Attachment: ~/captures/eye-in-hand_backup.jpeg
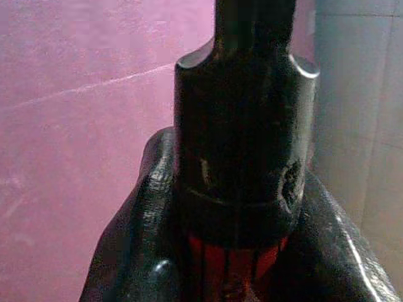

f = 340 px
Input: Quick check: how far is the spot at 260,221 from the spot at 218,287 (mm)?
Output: 16
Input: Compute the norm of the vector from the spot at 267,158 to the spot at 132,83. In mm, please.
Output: 321
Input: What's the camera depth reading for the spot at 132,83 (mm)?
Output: 356
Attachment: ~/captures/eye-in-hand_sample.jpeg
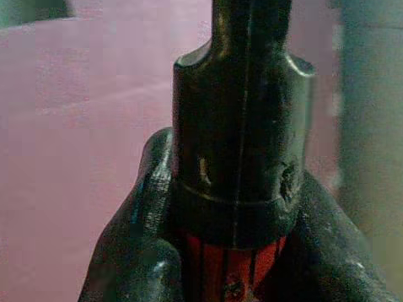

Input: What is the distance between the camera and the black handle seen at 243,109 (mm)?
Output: 54
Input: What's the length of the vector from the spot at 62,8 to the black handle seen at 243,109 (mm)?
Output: 325
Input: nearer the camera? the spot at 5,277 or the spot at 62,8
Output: spot at 62,8
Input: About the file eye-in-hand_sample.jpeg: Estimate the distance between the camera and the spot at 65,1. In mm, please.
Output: 318
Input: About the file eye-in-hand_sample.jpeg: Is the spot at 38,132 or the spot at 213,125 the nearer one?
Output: spot at 213,125
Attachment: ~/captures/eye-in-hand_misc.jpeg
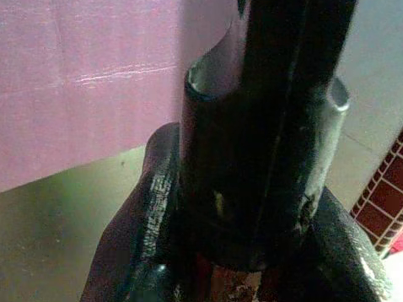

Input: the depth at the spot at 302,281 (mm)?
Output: 62
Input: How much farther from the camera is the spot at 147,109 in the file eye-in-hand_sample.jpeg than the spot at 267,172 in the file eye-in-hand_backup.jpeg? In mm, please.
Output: 331
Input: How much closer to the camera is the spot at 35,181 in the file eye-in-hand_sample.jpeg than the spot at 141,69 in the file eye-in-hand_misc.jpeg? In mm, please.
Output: 86
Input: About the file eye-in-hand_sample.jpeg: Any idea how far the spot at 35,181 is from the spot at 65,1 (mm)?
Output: 182
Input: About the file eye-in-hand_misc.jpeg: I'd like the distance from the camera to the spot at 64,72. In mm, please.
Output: 381
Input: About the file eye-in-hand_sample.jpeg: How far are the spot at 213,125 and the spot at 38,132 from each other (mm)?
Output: 334
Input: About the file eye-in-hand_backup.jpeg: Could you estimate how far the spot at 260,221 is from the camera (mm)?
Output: 58
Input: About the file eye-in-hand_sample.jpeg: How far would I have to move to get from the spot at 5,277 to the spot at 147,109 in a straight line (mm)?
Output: 242
